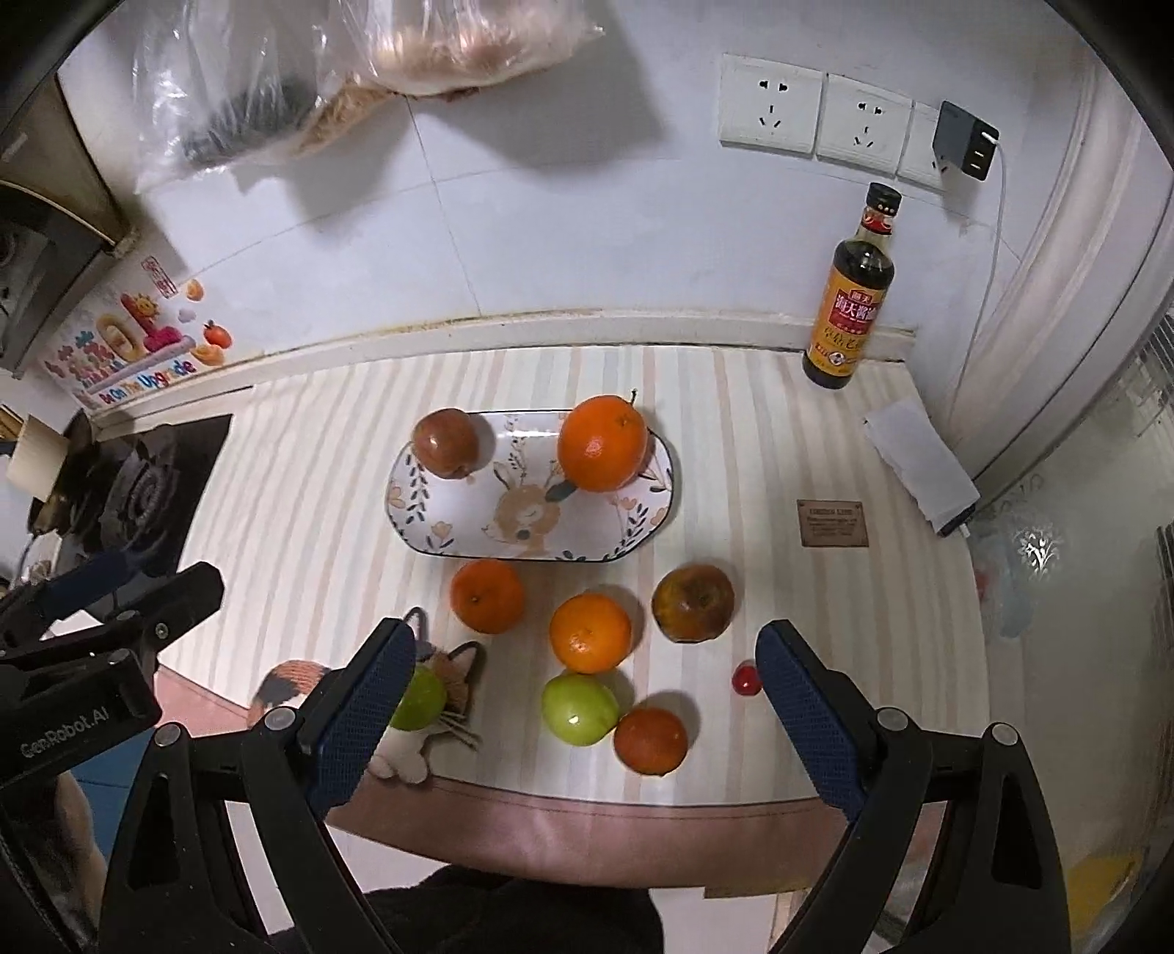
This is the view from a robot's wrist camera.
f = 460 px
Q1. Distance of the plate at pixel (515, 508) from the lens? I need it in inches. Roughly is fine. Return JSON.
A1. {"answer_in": 17}

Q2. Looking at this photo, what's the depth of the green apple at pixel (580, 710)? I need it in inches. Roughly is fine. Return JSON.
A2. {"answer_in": 12}

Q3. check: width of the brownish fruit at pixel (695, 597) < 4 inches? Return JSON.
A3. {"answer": true}

